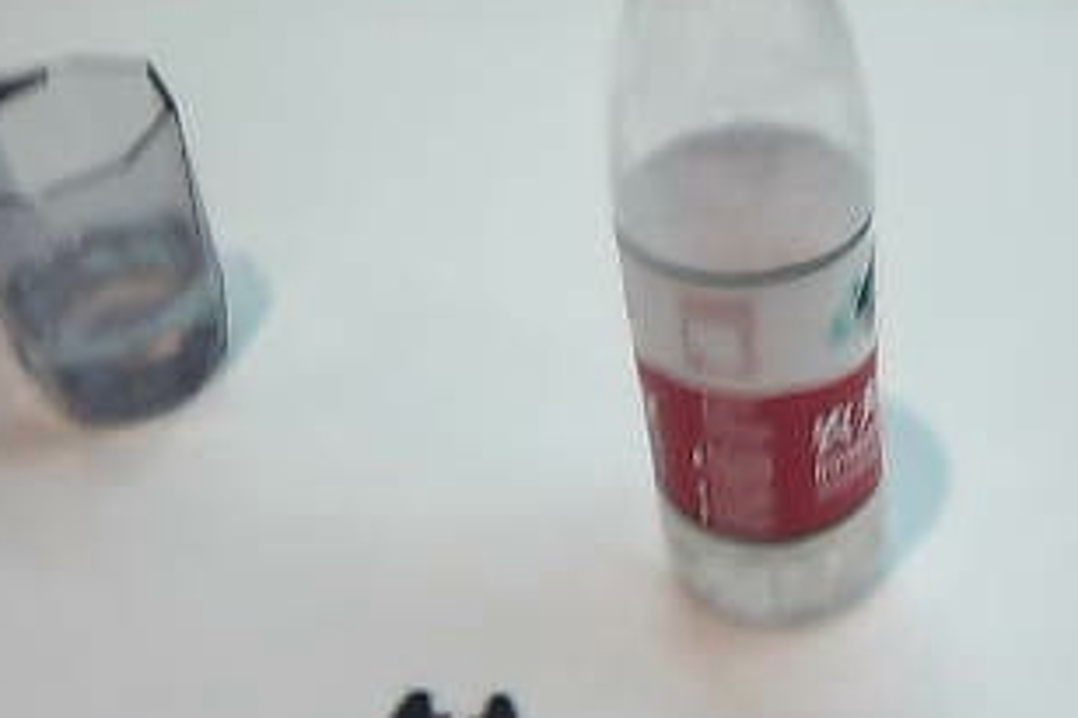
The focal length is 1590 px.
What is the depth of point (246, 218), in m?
0.64
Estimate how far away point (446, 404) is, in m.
0.54
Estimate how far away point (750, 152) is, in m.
0.36
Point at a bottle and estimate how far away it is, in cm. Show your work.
Position in the image: (740, 106)
Edges: (615, 216), (871, 206)
Apparent size = √((871 - 615)² + (216 - 206)²) = 256 px
Physical size ≈ 6.1 cm
Depth = focal length × physical size / apparent size = 1590 × 6.1 / 256 = 37.9 cm
